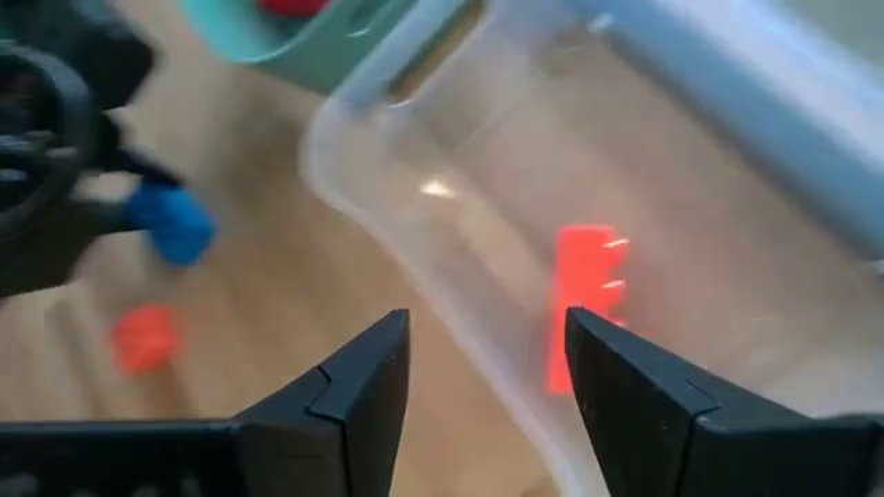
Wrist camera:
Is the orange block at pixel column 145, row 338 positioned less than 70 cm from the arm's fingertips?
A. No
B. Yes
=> B
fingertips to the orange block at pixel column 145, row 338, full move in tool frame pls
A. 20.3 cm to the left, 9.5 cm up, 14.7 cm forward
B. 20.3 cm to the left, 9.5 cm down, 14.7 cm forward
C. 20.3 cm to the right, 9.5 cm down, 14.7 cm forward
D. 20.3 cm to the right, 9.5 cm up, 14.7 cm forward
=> B
